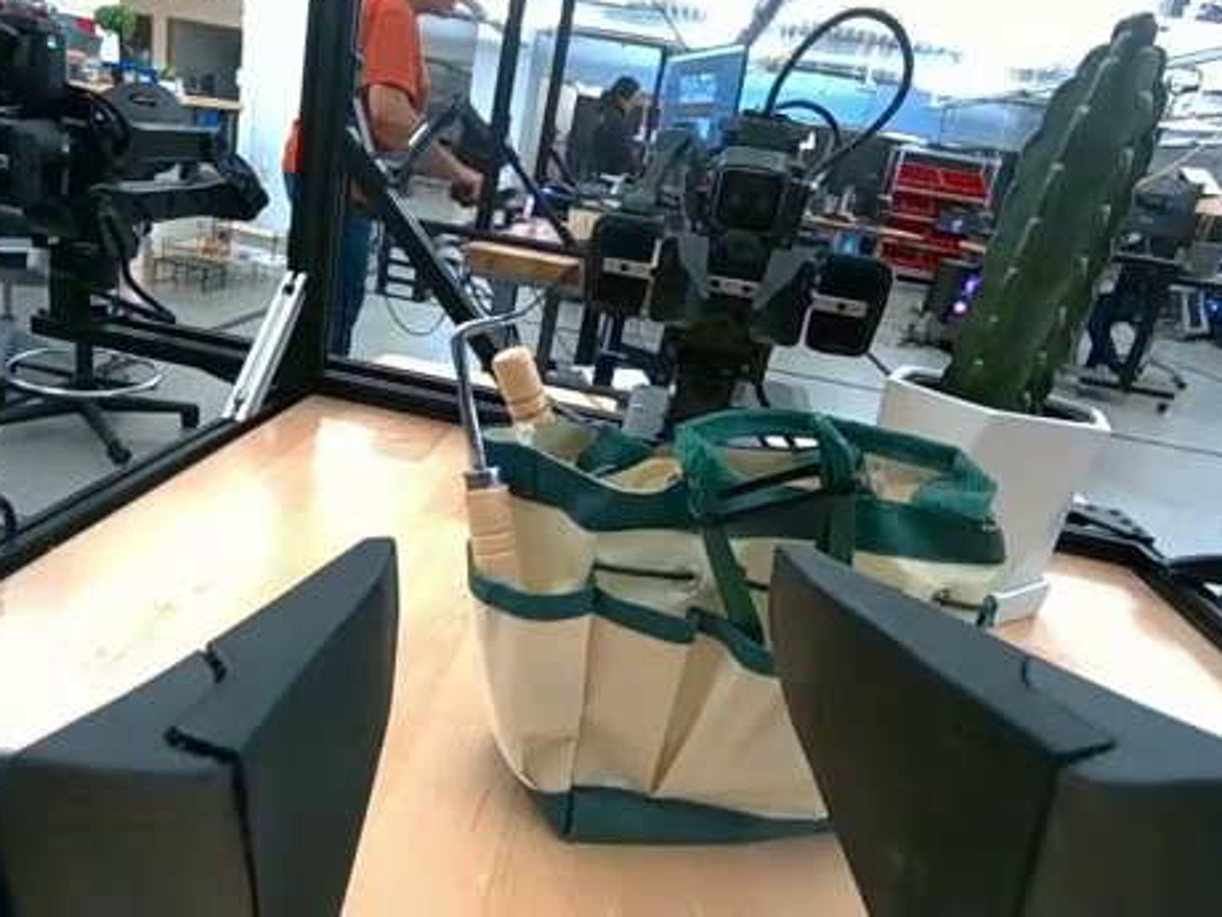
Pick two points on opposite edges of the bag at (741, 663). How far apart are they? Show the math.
Real size ≈ 17.0 cm
Edge pixels: (727, 413), (752, 837)
Size in the image = sqrt((752 - 727)^2 + (837 - 413)^2) = 425 px
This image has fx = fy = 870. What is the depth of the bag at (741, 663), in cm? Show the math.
Distance = focal length * real size / size in the image = 870 * 17.0 / 425 = 34.8 cm
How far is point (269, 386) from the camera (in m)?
0.771
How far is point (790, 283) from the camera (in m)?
0.533
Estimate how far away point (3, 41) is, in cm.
71.7
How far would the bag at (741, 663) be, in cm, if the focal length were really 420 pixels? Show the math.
Distance = focal length * real size / size in the image = 420 * 17.0 / 425 = 16.8 cm
